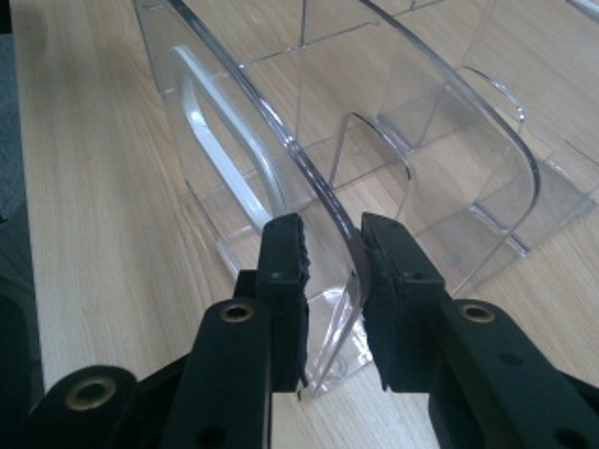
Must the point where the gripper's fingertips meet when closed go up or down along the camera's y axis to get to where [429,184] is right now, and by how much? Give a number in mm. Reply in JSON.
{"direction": "up", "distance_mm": 34}

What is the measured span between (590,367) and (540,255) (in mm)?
68

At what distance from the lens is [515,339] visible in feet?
0.212

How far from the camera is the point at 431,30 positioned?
38.9cm

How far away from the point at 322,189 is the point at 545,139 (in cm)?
31.3

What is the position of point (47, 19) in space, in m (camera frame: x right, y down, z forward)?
(-0.226, -0.184, 0.359)

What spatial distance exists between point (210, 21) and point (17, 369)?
321 mm

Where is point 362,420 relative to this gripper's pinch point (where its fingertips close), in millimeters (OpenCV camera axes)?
(23, 88, 83)

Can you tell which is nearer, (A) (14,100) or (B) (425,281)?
(B) (425,281)

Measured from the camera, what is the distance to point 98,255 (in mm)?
235

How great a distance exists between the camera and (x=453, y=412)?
0.066 meters

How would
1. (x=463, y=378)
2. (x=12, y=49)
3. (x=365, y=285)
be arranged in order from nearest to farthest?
(x=463, y=378) → (x=365, y=285) → (x=12, y=49)

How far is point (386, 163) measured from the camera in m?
0.278

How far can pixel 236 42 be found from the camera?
357 millimetres

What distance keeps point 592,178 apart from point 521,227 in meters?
0.080

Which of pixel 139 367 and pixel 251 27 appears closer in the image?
pixel 139 367

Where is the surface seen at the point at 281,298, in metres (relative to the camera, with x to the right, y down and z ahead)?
(-0.003, 0.014, 0.075)

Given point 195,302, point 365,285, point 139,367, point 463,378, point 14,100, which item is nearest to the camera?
point 463,378

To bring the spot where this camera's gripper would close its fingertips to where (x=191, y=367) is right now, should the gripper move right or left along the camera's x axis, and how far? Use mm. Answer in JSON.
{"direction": "left", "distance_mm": 23}

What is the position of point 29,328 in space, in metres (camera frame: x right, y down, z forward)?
(-0.195, 0.075, 0.289)

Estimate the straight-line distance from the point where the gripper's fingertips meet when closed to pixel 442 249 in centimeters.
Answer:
16.3

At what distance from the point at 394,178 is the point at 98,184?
19.4 cm

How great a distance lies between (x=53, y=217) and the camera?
0.247 meters

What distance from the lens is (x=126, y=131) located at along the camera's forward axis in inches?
11.40

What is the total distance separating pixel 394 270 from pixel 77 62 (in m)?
0.351

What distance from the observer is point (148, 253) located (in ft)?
0.781
